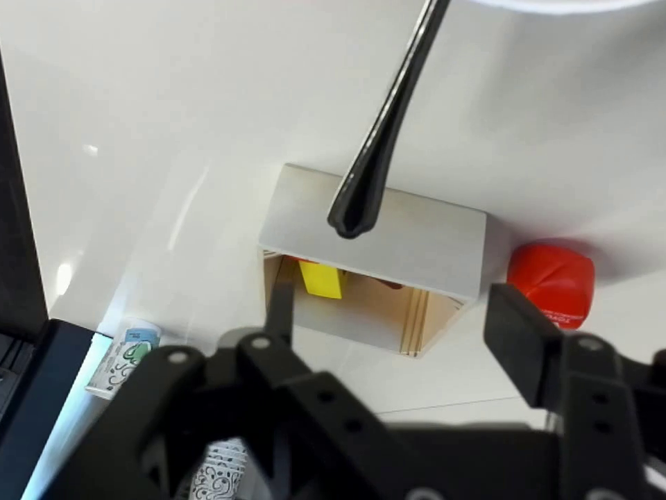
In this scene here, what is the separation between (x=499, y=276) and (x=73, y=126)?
0.333m

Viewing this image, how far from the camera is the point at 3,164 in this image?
7.536ft

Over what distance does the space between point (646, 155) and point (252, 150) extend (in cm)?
21.7

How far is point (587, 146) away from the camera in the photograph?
0.267 metres

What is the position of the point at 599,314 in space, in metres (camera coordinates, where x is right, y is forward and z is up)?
(0.210, 0.419, -0.051)

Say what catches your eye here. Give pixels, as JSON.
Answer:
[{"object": "handle", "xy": [382, 139]}]

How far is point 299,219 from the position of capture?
31.4 cm

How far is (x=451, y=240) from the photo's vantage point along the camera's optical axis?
321 millimetres

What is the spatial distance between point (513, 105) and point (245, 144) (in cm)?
16.0

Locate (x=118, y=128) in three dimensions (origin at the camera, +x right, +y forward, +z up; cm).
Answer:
(-14.7, 33.9, 8.3)

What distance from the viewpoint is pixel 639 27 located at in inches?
8.16

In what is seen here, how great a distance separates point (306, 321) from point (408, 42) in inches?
9.84

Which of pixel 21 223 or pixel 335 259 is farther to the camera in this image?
pixel 21 223

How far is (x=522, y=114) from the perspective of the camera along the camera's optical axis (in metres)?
0.258

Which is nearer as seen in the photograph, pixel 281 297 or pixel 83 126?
pixel 281 297

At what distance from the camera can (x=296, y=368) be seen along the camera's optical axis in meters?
0.110

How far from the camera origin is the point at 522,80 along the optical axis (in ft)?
0.788
